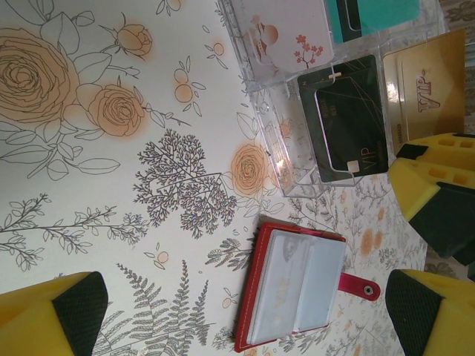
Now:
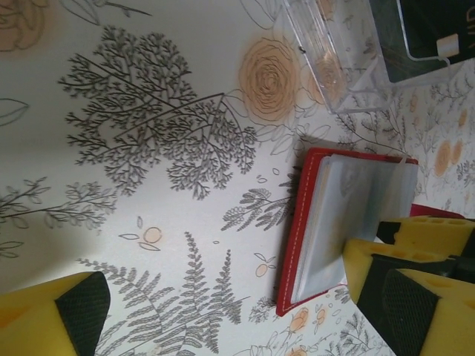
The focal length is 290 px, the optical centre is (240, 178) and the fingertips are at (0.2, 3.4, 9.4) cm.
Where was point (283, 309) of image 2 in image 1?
[240, 346]
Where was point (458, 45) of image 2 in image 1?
[358, 166]
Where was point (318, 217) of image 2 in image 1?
[267, 275]
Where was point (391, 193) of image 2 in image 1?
[325, 261]
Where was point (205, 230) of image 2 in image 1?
[195, 261]
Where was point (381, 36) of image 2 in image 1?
[316, 153]
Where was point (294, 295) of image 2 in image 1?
[249, 336]
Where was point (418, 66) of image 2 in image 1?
[336, 174]
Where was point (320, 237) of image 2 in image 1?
[269, 291]
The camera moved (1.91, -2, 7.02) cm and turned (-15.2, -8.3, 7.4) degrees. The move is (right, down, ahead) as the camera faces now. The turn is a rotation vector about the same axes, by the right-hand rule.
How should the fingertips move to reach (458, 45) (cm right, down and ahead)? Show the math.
Match in image 1: (358, 166)
Lens distortion: small
Without the rotation = (358, 166) rotated by (15.2, 8.3, -7.4) degrees = (411, 62)
Parallax in x = 411 - 458 = -47 px
Pixels from centre = 411 - 240 = 171 px
Depth = (focal length × move right - pixels from centre × move ahead) / parallax = (290 × 1.91 - 171 × 7.02) / (-47) = (553.9 - 1200.42) / (-47) = -646.52 / (-47) = 13.8 cm
Right of the camera ≈ 10.5 cm
Down from the camera ≈ -6.4 cm
From the fingertips = (right, down, depth) - fingertips = (10.5, -6.4, 13.8) - (0.2, 3.4, 9.4) = (10.3, -9.8, 4.4) cm
Is that point where the fingertips would close? no
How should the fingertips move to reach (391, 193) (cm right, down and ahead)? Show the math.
Match in image 1: (325, 261)
Lens distortion: small
Without the rotation = (325, 261) rotated by (15.2, 8.3, -7.4) degrees = (375, 170)
Parallax in y = 170 - 193 = -23 px
Pixels from centre = 170 - 178 = -8 px
Depth = (focal length × move down - pixels from centre × move ahead) / parallax = (290 × (-2) - (-8) × 7.02) / (-23) = (-580 - (-56.16)) / (-23) = -523.84 / (-23) = 22.8 cm
Right of the camera = (x - centre x) × depth / focal length = (391 - 240) × 22.8 / 290 = 11.9 cm
Down from the camera = (y - centre y) × depth / focal length = (193 - 178) × 22.8 / 290 = 1.2 cm
From the fingertips = (right, down, depth) - fingertips = (11.9, 1.2, 22.8) - (0.2, 3.4, 9.4) = (11.7, -2.2, 13.4) cm
Is that point where the fingertips would close? no
